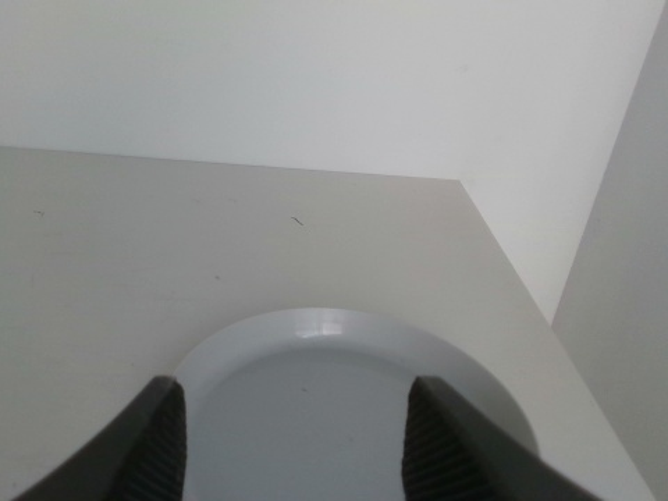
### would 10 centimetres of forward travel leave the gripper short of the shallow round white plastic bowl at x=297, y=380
yes

